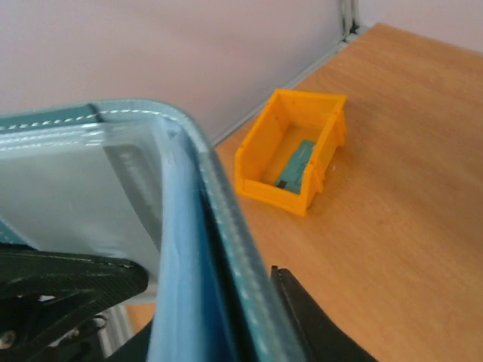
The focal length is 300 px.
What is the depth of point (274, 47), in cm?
59.6
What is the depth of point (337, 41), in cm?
66.5
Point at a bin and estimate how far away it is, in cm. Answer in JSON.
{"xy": [273, 193], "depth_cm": 42.5}
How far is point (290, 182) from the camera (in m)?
0.469
